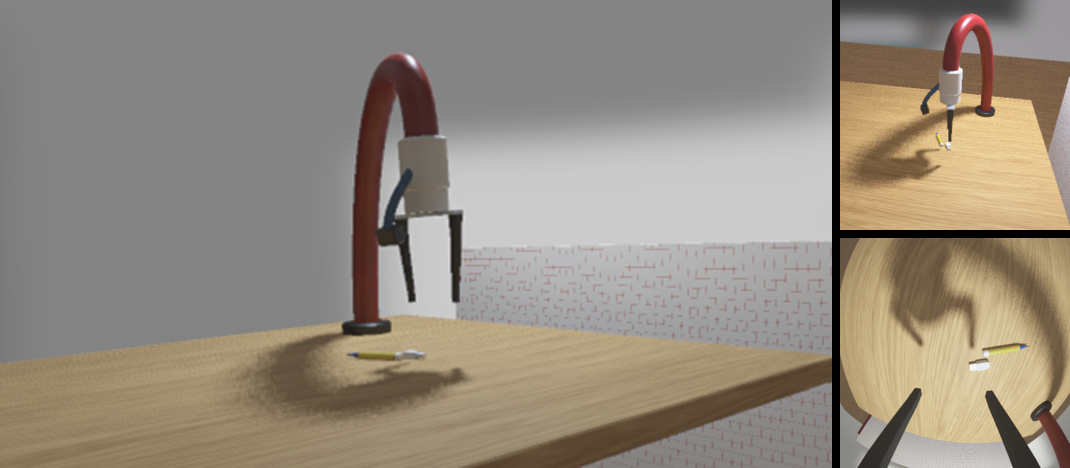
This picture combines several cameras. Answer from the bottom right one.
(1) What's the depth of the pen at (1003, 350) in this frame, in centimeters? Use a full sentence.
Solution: The depth of the pen at (1003, 350) is 15.4 centimeters.
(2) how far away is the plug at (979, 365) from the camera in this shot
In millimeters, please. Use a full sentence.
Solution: Seen from the camera, the plug at (979, 365) lies at a depth of 165 millimeters.
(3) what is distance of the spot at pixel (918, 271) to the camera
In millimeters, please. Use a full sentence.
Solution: The spot at pixel (918, 271) sits 123 millimeters from the camera.
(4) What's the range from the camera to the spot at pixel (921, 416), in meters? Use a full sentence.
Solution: Relative to the camera, the spot at pixel (921, 416) sits at a depth of 0.235 meters.
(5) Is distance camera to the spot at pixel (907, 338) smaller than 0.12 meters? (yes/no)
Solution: No
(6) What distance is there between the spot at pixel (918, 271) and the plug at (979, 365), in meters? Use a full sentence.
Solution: The direct distance between the spot at pixel (918, 271) and the plug at (979, 365) works out to 0.190 meters.
